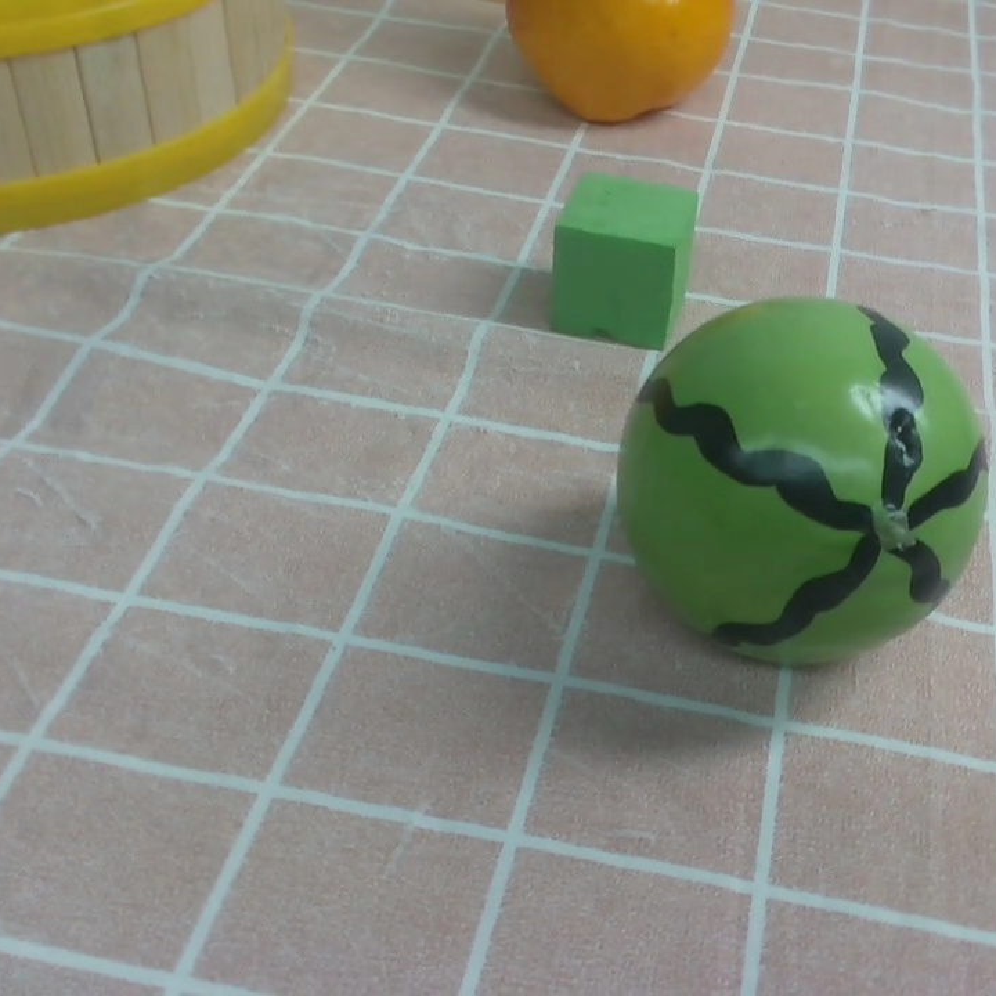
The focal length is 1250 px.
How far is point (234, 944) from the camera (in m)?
0.221
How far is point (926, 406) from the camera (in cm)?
23.8
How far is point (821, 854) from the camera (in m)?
0.244
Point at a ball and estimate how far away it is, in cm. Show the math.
Pixel: (803, 475)
Opposite edges: (643, 385), (960, 575)
Span in pixels = √((960 - 643)² + (575 - 385)²) = 370 px
Real span ≈ 7.3 cm
Depth = focal length × real span / span in pixels = 1250 × 7.3 / 370 = 24.7 cm
